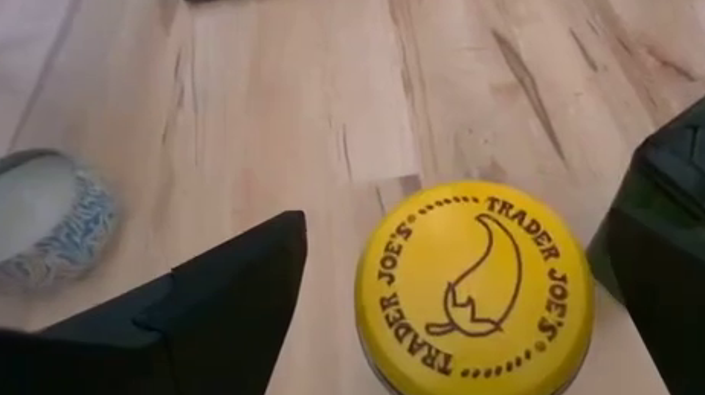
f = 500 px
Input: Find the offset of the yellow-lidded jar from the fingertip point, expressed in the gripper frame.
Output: Right 0.0 centimetres, down 0.3 centimetres and back 1.9 centimetres
